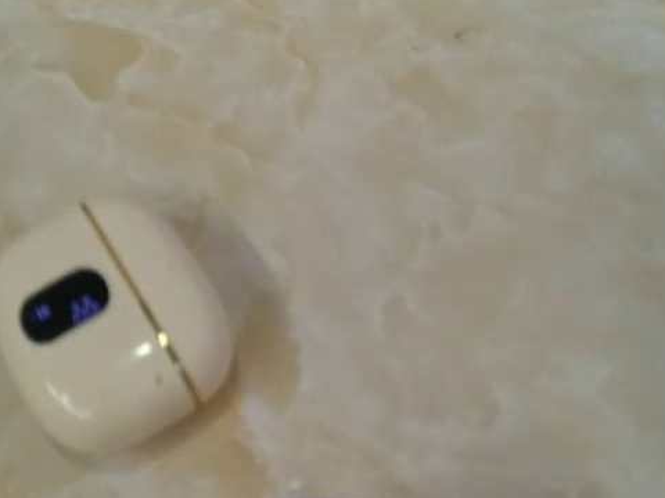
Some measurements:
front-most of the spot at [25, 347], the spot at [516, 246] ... spot at [25, 347]
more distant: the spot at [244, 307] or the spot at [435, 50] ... spot at [435, 50]
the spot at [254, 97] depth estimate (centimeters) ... 19
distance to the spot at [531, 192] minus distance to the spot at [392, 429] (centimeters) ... 4
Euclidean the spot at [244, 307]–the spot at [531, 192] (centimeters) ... 8
